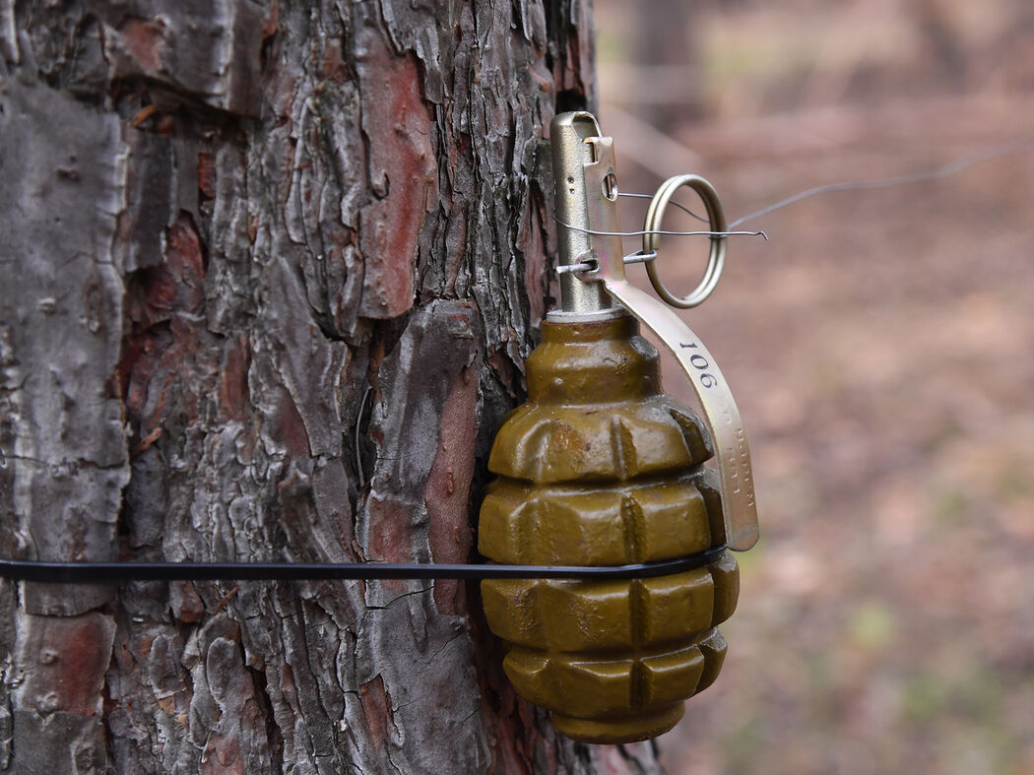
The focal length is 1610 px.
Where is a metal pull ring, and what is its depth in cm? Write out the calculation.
Location: (714, 239)
Edges: (685, 174), (687, 308)
Apparent size = √((687 − 685)² + (308 − 174)²) = 134 px
Physical size ≈ 2.6 cm
Depth = focal length × physical size / apparent size = 1610 × 2.6 / 134 = 31.2 cm
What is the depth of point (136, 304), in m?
0.289
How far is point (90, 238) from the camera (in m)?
0.282
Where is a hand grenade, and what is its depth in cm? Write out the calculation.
Location: (611, 491)
Edges: (587, 113), (620, 742)
Apparent size = √((620 − 587)² + (742 − 113)²) = 630 px
Physical size ≈ 11.5 cm
Depth = focal length × physical size / apparent size = 1610 × 11.5 / 630 = 29.4 cm
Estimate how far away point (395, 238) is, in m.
0.295
